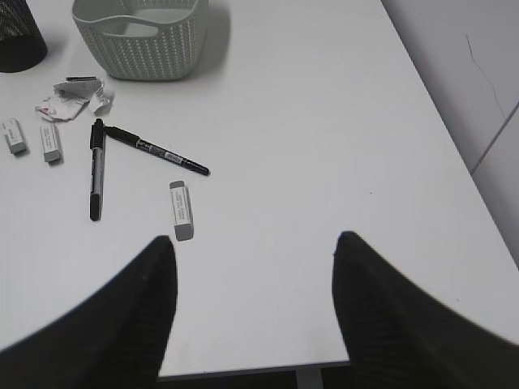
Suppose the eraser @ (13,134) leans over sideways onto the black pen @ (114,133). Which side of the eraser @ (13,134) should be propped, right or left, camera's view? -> Right
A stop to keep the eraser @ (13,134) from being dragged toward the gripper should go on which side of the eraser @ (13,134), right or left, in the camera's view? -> Right
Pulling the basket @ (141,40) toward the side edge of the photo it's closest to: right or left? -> Left
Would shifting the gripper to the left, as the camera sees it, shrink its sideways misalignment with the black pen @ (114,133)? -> Yes
